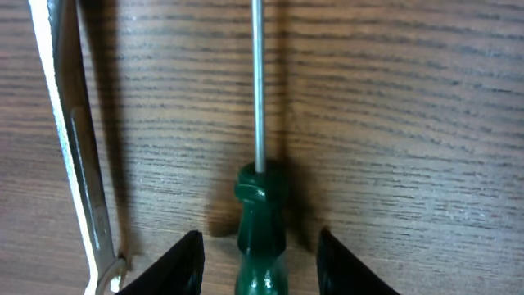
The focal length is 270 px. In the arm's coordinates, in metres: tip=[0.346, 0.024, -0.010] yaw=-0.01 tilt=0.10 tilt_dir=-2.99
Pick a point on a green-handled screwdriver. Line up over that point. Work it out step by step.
Green-handled screwdriver: pixel (261, 217)
Where the gripper would land: (258, 244)
Error right in the image ~ 0.002 m
Error up in the image ~ 0.019 m
Image right, in the arm's axes = (cos(yaw), sin(yaw)) = (cos(-0.01), sin(-0.01)) = (1.000, -0.010)
Image up, in the arm's axes = (-sin(yaw), cos(yaw)) = (0.010, 1.000)
Move = error right * image right + error up * image up = 0.002 * (1.000, -0.010) + 0.019 * (0.010, 1.000) = (0.002, 0.019) m
Goal = tip + move = (0.346, 0.024) + (0.002, 0.019) = (0.348, 0.043) m
Distance to move = sqrt(0.002**2 + 0.019**2) = 0.019 m
Lined up before moving (within 0.02 m)? 0.019 < 0.02, so yes
